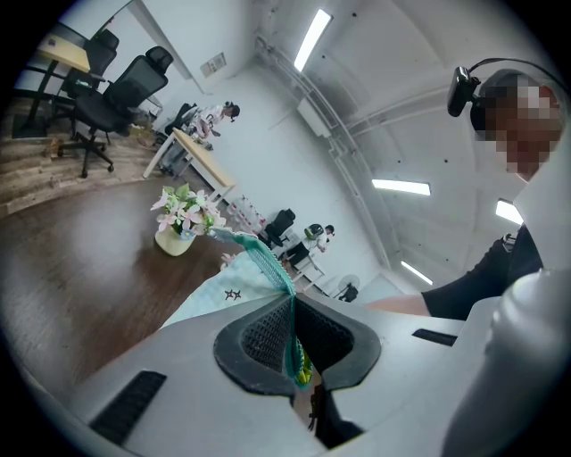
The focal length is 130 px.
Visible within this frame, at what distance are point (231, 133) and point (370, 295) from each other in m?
7.42

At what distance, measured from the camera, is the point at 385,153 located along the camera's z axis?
2.55 m

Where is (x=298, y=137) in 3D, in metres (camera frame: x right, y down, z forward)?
(0.195, -2.397, 3.099)

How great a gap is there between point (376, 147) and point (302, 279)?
14.037 feet

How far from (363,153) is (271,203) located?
9.472ft

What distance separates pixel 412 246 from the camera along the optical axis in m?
4.06

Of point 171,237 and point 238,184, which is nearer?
point 171,237

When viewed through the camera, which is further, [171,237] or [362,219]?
[362,219]

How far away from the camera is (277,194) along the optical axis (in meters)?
3.49

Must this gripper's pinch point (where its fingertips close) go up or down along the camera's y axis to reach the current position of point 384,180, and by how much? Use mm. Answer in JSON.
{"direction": "up", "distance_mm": 988}

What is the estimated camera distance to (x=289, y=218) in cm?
351.7

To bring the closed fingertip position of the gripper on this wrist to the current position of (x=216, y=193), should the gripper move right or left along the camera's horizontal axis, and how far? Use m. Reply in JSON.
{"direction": "left", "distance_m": 0.905}

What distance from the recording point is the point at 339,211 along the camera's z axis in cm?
403.2

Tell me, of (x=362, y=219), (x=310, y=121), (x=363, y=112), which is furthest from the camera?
(x=362, y=219)

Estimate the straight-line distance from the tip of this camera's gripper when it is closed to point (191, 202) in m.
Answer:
0.36

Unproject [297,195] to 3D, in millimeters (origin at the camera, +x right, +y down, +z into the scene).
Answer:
(182, -909, 3608)

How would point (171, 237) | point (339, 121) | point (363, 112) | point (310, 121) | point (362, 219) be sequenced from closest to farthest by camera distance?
point (171, 237) < point (363, 112) < point (339, 121) < point (310, 121) < point (362, 219)

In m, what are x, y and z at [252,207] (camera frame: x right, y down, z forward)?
(-0.964, -0.538, 3.246)

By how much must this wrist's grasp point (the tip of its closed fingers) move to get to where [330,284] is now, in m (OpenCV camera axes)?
(1.563, 2.138, 4.909)

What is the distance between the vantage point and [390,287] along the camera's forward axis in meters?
4.62

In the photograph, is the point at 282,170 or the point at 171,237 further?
the point at 282,170

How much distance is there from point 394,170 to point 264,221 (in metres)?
3.52

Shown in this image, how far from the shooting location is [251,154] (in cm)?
302.2

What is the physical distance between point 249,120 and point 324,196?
9.370 ft

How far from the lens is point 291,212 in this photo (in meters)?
3.53

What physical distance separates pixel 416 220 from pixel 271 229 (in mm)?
4232

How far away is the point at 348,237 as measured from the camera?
14.583 feet
